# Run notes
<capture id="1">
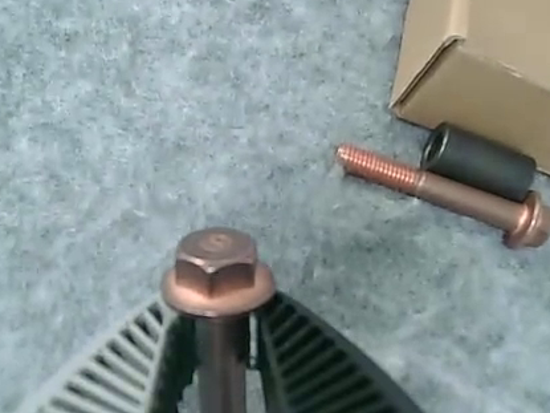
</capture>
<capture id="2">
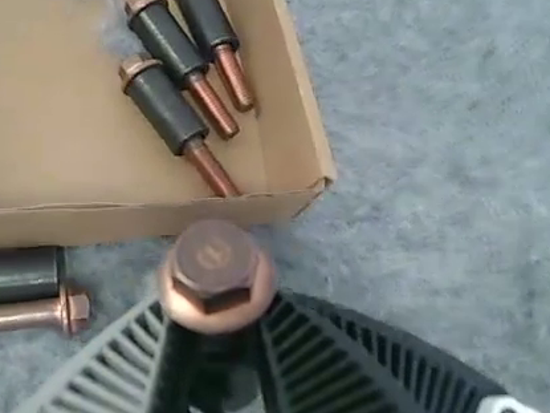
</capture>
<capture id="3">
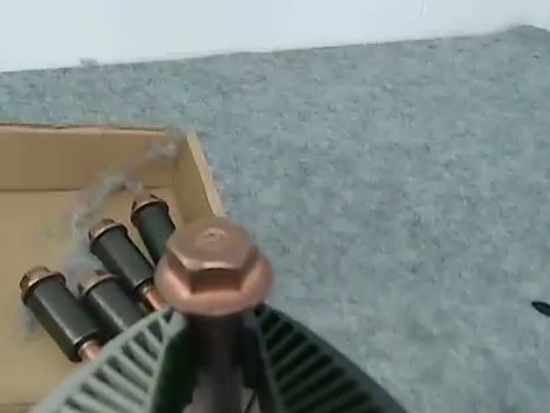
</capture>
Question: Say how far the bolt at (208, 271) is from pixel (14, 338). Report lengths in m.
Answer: Best guess: 0.199 metres.

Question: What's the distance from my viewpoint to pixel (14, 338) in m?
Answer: Somewhere near 0.269 metres.

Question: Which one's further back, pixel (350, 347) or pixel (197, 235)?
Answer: Pixel (350, 347) is more distant.

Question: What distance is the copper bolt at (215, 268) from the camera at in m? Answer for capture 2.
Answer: 0.113 metres.

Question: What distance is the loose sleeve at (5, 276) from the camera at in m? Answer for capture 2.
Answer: The camera is 0.198 metres from the loose sleeve at (5, 276).

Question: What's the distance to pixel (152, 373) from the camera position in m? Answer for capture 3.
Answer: Its depth is about 0.099 metres.

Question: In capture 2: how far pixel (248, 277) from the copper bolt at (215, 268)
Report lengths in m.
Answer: Roughly 0.007 metres in a straight line.

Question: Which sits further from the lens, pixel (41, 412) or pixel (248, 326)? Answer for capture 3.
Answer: Pixel (248, 326) is farther.

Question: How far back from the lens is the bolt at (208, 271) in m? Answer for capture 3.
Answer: It's roughly 0.108 metres from the lens.

